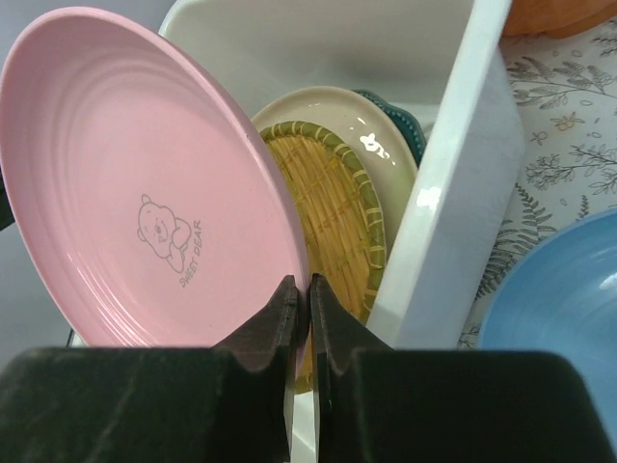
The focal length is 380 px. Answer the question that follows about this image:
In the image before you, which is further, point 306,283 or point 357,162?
point 357,162

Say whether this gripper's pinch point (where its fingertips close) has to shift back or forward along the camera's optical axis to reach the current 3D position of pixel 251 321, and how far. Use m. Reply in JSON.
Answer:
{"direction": "back", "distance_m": 0.053}

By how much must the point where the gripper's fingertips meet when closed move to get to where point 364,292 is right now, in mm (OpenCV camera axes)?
(31, 11, 53)

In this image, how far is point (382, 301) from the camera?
137 millimetres

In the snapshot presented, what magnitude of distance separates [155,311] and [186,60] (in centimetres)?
14.7

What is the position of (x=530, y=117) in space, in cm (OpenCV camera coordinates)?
(15.9, -8.5, 26.8)

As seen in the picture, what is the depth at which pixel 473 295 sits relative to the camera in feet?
0.814

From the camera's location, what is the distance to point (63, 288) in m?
0.227

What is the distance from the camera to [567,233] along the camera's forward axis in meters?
0.221

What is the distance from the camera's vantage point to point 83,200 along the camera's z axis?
214 millimetres

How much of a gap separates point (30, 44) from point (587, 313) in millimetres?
313

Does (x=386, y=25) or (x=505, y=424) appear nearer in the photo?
(x=505, y=424)

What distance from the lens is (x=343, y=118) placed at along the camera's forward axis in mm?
249

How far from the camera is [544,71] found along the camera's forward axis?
0.267 meters

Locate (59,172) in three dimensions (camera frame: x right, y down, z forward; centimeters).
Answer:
(-13.9, -3.5, 20.9)

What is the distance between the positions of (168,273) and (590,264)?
0.793 feet

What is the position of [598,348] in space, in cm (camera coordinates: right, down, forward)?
(16.9, 6.6, 21.8)

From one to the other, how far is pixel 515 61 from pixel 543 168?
0.087 metres

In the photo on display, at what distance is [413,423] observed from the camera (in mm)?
30

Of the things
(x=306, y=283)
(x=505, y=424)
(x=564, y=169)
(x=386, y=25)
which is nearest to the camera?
(x=505, y=424)

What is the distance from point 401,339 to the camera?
13.9 centimetres

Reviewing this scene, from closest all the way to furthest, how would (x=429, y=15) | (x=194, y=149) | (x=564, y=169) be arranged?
(x=194, y=149)
(x=429, y=15)
(x=564, y=169)

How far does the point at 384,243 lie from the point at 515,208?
131 millimetres

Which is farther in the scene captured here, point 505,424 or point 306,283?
point 306,283

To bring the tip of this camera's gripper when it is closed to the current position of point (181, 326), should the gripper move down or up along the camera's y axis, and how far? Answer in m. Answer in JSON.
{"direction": "down", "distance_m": 0.031}

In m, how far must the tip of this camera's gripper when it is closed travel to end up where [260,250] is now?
0.025
